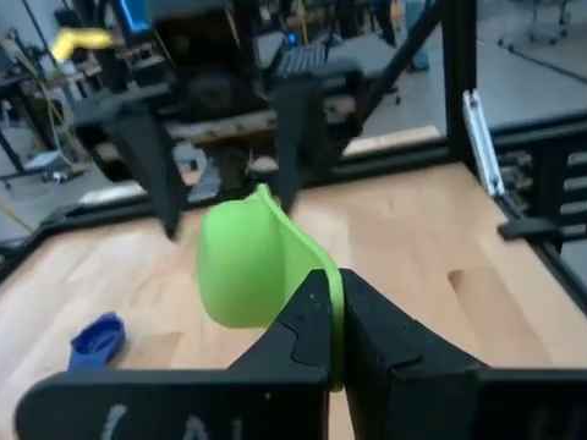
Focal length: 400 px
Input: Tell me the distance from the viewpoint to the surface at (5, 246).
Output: I'd say 64.8 centimeters.
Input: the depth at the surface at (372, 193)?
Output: The depth is 59.5 centimeters.
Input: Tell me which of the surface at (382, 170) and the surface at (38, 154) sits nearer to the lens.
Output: Closer: the surface at (382, 170)
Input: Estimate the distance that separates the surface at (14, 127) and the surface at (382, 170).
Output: Roughly 476.5 centimeters.
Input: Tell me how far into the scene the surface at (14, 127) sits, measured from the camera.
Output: 414.4 centimeters from the camera.
